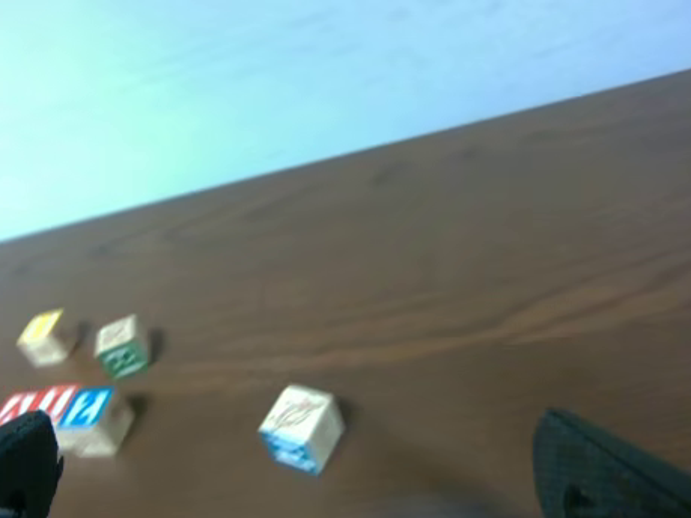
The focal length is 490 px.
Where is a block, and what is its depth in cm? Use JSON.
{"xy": [300, 431], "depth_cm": 24.8}
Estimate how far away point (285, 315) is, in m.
0.377
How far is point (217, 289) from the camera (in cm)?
43.1
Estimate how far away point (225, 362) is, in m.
0.353
